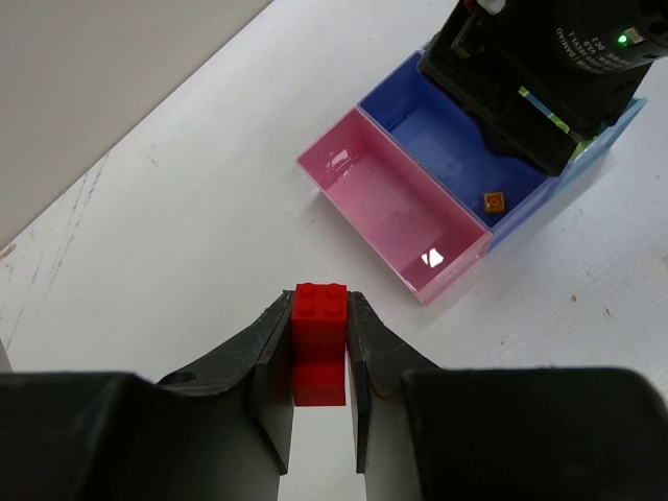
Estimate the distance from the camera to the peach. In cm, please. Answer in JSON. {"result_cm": null}
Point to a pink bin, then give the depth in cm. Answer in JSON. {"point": [360, 204], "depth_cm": 41.4}
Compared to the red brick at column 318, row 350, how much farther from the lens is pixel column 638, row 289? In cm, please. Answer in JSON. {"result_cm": 20.9}
